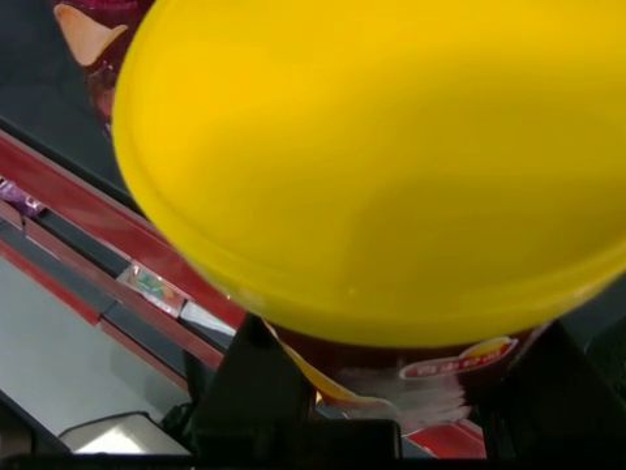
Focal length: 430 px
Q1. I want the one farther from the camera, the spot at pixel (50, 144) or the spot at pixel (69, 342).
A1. The spot at pixel (69, 342)

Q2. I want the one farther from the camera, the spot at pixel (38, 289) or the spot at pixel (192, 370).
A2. The spot at pixel (38, 289)

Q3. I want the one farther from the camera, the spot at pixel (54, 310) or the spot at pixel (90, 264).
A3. The spot at pixel (54, 310)

